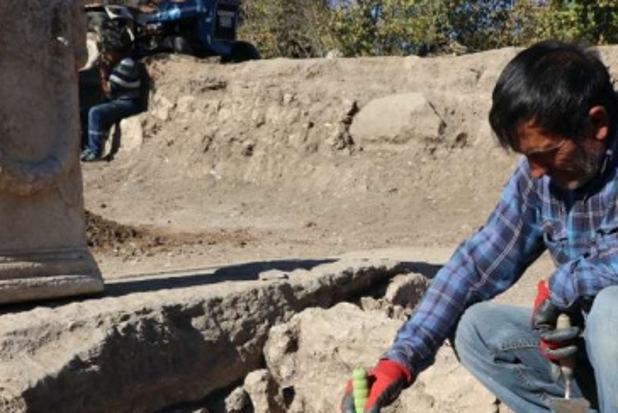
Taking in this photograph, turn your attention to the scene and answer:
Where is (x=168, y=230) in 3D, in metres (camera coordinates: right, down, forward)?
(-1.07, 0.18, 7.69)

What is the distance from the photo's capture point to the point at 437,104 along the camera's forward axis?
9049 mm

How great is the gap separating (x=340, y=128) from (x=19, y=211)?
20.0 ft

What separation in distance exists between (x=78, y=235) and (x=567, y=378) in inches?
81.2

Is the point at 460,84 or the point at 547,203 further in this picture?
the point at 460,84

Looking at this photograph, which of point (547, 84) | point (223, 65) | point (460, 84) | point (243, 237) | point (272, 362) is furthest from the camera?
point (223, 65)

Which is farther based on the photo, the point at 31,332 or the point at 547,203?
the point at 31,332

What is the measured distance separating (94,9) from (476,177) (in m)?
6.00

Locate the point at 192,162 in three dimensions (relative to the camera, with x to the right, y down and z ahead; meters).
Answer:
(-1.18, -0.45, 10.23)

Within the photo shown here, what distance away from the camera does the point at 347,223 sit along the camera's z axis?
7876mm

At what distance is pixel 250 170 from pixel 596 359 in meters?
7.78

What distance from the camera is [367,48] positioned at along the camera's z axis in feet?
61.5

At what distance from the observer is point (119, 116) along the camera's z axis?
10.9 meters

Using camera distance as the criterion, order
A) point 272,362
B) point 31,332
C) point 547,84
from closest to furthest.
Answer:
point 547,84 → point 31,332 → point 272,362

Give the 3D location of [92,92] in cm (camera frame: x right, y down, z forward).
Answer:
(-250, -131, 1164)

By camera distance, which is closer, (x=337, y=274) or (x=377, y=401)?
(x=377, y=401)

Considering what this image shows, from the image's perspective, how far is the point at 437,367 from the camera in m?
3.25

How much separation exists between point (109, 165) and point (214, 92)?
1.35 meters

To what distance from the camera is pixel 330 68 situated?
10360 mm

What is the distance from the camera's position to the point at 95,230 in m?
7.03

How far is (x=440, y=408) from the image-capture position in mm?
3208

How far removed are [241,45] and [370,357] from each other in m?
9.74

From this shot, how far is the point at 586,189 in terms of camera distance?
2347 mm
